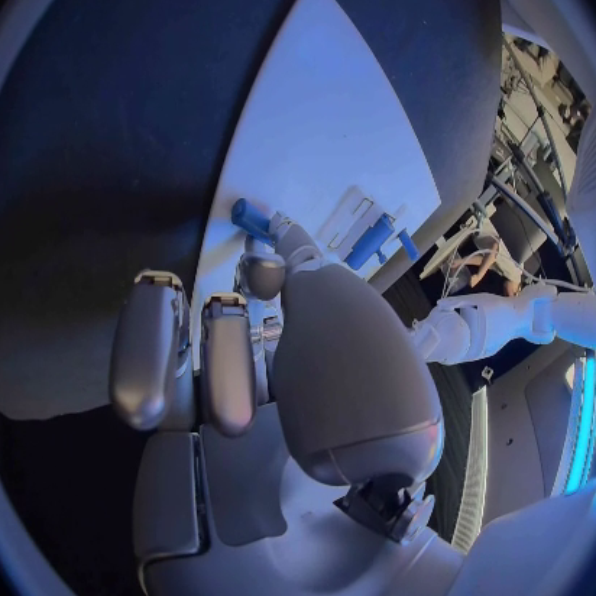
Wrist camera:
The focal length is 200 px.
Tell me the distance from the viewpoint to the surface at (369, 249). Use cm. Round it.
20
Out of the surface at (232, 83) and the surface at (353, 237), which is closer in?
surface at (232, 83)
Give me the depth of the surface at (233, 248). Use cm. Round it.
14
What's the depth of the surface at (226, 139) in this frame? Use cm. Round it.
8
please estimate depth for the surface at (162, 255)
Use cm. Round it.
11
